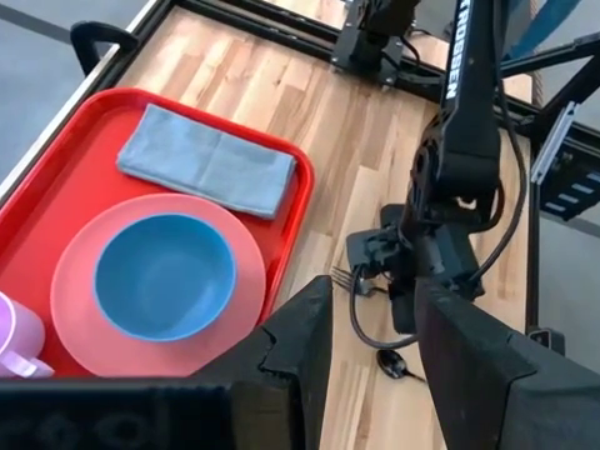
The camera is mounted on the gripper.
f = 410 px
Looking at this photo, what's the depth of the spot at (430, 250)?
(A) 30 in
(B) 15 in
B
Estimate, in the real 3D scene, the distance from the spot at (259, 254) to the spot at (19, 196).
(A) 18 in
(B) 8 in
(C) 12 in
C
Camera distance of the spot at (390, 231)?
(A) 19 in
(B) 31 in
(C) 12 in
A
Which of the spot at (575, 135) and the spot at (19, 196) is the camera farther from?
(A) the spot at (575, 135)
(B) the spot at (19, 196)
A
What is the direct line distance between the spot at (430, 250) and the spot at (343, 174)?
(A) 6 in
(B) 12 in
B
